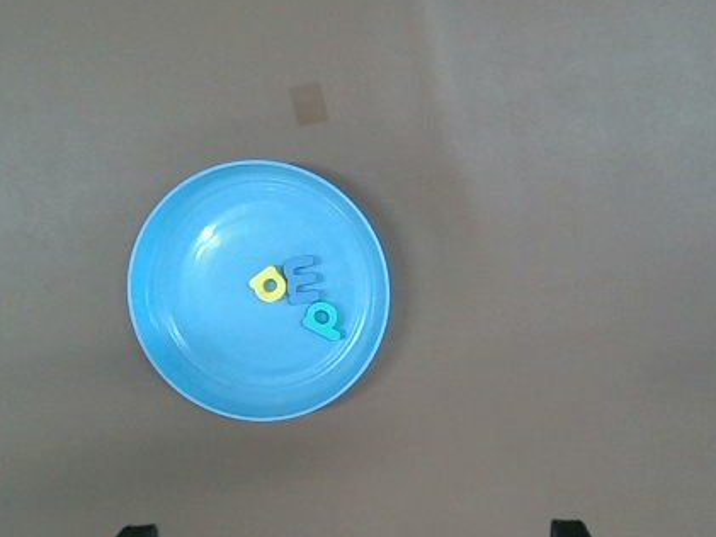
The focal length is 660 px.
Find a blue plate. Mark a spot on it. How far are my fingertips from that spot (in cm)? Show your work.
Where the fingertips would meet: pixel (358, 535), depth: about 16.4 cm
Blue plate: pixel (237, 354), depth: about 52.1 cm
Forward = object depth - fingertip depth = 52.1 - 16.4 = 35.7 cm
Right of the fingertips: about -11.8 cm
Down from the fingertips: about -0.8 cm
Distance = sqrt(forward^2 + right^2 + down^2) = sqrt(35.7^2 + (-11.8)^2 + (-0.8)^2) = 37.6 cm
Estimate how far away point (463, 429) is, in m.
0.533
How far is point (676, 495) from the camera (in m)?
0.540
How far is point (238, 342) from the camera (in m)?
0.520
